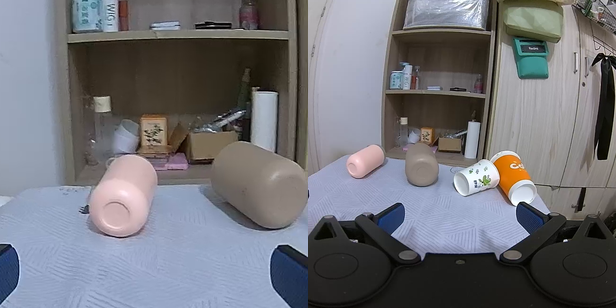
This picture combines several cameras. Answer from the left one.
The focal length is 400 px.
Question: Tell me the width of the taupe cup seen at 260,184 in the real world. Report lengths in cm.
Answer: 7.4 centimeters.

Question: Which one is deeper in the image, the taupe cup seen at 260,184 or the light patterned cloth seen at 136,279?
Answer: The taupe cup.

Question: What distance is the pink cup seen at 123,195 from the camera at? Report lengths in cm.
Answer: 37.9 centimeters.

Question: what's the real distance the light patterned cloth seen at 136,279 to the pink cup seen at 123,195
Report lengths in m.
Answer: 0.091 meters.

